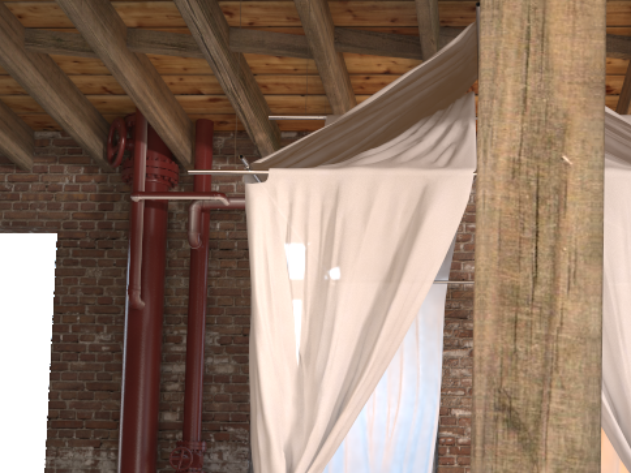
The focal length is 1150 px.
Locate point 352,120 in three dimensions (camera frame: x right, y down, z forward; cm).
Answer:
(15, -45, 465)

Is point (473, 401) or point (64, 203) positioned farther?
point (64, 203)

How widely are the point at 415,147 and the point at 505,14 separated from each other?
1937mm

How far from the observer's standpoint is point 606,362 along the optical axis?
4178 mm

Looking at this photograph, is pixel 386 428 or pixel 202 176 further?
pixel 202 176

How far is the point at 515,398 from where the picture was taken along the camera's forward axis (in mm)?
2490

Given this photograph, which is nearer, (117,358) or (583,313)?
(583,313)

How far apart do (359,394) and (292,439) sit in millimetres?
314

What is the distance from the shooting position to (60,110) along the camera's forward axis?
7396mm

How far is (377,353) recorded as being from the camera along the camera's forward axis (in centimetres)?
424

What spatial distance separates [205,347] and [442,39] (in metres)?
2.77

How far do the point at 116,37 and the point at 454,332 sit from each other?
9.44 feet

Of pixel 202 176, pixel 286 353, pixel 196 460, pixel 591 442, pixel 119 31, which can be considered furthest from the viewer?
pixel 202 176

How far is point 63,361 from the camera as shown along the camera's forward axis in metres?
8.12

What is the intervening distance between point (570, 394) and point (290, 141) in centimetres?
588

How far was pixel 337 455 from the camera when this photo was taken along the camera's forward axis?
6.44 m

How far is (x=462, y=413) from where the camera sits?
7.62 meters

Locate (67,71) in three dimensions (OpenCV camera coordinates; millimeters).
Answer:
(-1516, -993, 7455)

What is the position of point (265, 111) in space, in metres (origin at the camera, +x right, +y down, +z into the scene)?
(-0.32, -0.80, 7.69)

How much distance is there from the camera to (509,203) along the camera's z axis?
259cm

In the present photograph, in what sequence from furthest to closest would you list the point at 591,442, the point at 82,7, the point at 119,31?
the point at 119,31
the point at 82,7
the point at 591,442

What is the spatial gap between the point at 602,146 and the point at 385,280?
186cm

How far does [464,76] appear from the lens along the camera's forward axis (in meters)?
4.97
